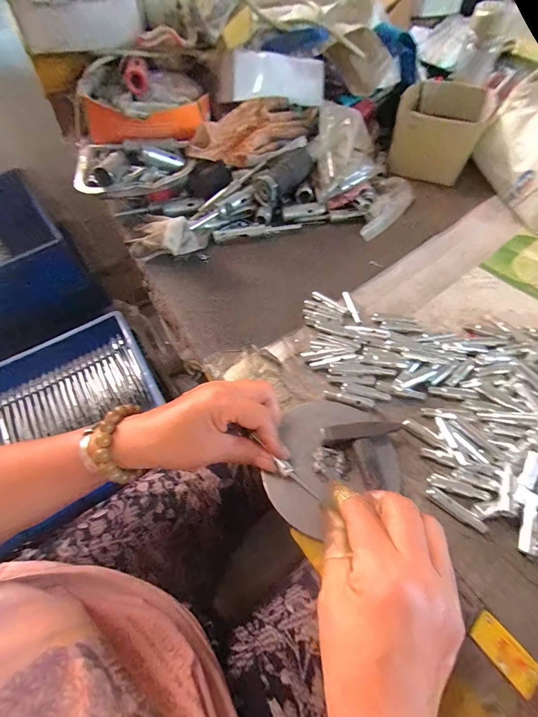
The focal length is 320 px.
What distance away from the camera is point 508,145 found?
0.509 meters

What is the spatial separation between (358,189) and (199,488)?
51.0 cm

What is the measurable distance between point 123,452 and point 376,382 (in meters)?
0.261

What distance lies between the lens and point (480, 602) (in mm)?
255

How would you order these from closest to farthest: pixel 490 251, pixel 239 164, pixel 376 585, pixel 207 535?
1. pixel 376 585
2. pixel 207 535
3. pixel 490 251
4. pixel 239 164

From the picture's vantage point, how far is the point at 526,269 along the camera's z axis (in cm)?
45.8

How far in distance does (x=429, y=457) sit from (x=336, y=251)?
1.054 feet

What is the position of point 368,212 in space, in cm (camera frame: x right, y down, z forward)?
(15.8, -23.3, 51.2)

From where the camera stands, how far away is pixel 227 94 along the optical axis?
55.7 centimetres

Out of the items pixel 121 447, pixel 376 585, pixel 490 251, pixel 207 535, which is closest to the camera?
pixel 376 585

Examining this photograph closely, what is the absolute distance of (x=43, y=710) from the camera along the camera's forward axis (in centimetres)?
20.0

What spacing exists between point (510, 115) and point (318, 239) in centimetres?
35.9

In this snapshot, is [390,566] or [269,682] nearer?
[390,566]

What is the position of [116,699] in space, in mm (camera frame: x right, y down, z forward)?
(-108, 241, 227)

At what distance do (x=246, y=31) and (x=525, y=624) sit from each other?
81.0 cm

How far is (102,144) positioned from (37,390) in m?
0.458

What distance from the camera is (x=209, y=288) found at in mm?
436

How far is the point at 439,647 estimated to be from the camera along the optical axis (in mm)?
182

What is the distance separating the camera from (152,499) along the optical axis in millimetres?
409

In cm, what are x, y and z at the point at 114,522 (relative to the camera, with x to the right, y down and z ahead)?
(-19.5, 20.7, 40.4)

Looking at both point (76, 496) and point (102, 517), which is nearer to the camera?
point (76, 496)

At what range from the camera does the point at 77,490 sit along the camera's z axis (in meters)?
0.298

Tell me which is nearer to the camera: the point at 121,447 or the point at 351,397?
the point at 121,447
